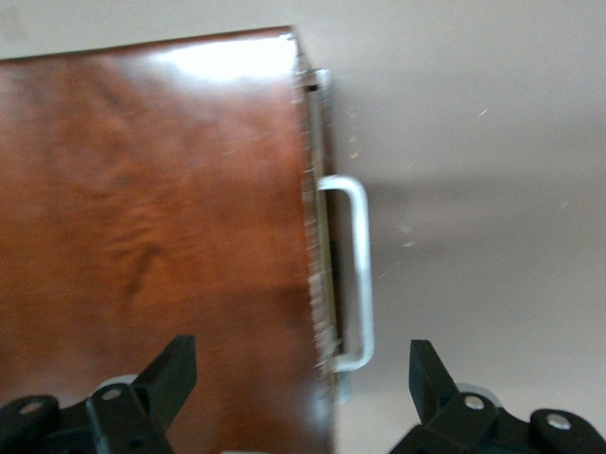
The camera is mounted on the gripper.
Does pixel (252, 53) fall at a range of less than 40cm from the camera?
Yes

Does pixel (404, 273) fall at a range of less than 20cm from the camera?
No

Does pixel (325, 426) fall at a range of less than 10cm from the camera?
No

